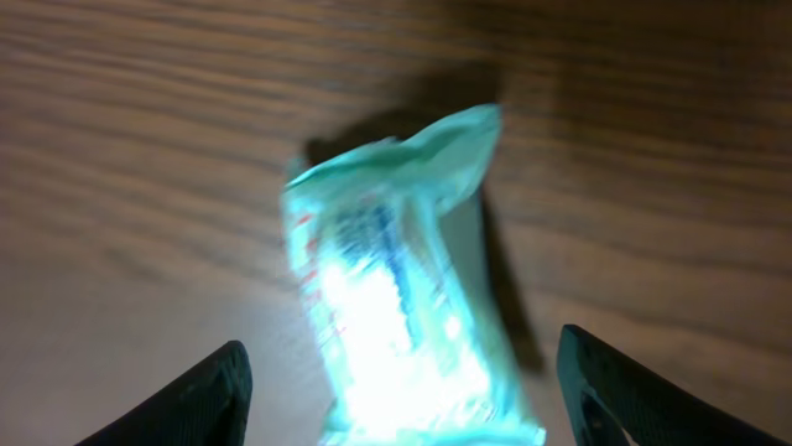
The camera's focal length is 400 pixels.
I'd like to know the vertical offset, gripper frame, from my fingers' line to the green packet. Answer in metres. A rough figure will do. Just the number. Use signs: + is up.
0.03
Moving forward 0.06 meters along where it's aimed, does the hand stay short of the green packet?
No.
